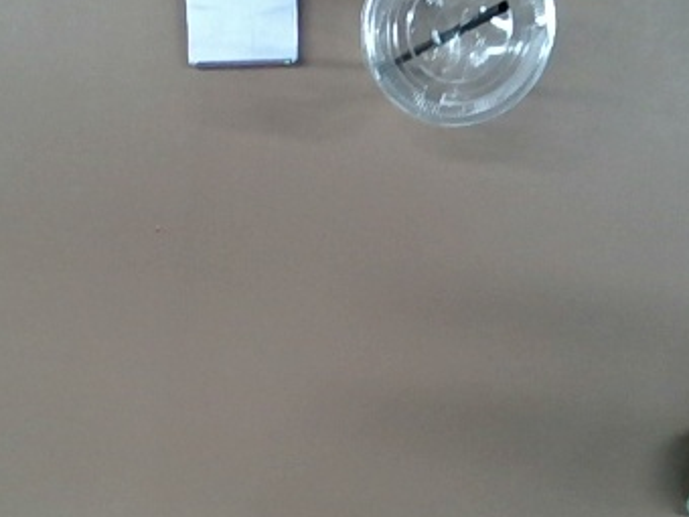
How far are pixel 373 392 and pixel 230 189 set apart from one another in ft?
0.612

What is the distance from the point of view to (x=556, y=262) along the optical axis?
1.929ft

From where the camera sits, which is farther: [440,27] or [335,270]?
[335,270]

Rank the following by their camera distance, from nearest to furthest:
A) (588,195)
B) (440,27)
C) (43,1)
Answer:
(440,27), (43,1), (588,195)

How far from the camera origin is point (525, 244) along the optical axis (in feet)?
1.915

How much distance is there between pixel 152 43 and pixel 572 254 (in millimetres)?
334

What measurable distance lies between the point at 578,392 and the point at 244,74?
341mm

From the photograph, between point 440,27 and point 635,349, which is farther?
point 635,349

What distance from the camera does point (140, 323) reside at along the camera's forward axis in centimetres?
57.2

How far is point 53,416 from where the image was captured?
0.582m

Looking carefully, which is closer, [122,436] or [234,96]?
[234,96]

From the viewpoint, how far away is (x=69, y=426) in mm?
584

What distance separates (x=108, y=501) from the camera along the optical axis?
59.8 centimetres

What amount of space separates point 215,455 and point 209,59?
0.968ft

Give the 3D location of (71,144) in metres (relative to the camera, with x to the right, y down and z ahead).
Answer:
(-0.195, -0.081, 0.544)

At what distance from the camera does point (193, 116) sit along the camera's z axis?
21.55 inches

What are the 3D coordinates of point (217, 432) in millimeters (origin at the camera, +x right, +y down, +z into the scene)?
(-98, 134, 594)

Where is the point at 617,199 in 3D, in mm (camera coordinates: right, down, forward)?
(192, -42, 582)

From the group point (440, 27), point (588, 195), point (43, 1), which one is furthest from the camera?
point (588, 195)

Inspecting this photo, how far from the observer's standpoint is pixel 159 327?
1.884 feet

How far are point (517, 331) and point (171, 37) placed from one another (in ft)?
1.075

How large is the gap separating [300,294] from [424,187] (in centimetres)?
11.8

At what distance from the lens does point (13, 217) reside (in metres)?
0.550
